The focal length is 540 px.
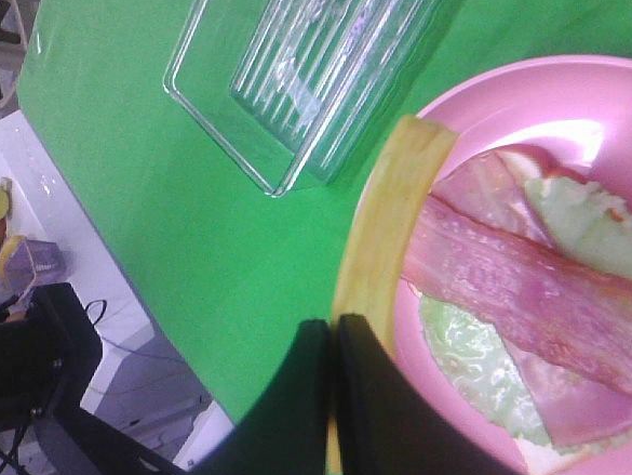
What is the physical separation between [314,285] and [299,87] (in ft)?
0.425

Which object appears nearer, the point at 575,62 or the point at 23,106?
the point at 575,62

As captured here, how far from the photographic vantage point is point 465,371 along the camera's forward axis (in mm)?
261

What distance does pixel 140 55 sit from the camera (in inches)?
18.18

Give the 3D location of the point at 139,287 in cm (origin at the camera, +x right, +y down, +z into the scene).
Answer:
(-15.6, 4.4, 48.4)

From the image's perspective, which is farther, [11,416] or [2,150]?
[2,150]

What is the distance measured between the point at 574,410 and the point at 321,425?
18.4 cm

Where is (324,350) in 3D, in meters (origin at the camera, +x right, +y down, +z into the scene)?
(0.002, 0.021, 0.102)

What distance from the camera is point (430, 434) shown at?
74 mm

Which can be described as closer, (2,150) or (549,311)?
(549,311)

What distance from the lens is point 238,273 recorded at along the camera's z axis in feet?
1.315

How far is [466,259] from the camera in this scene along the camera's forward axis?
0.834 ft

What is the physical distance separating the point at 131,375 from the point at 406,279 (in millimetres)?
862

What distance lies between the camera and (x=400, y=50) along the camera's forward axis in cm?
30.1

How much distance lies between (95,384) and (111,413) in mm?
88

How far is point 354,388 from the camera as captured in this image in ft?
0.290

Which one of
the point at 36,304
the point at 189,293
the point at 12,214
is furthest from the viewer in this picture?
the point at 12,214

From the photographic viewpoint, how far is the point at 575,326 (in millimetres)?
222

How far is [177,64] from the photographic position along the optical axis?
0.356 meters

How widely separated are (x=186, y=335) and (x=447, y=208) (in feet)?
0.878

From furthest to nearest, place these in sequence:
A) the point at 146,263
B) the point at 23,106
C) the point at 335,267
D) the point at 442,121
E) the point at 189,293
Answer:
the point at 23,106, the point at 146,263, the point at 189,293, the point at 335,267, the point at 442,121

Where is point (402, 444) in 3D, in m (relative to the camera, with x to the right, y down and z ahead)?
(0.011, 0.027, 0.072)

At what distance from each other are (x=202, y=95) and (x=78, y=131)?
0.202m
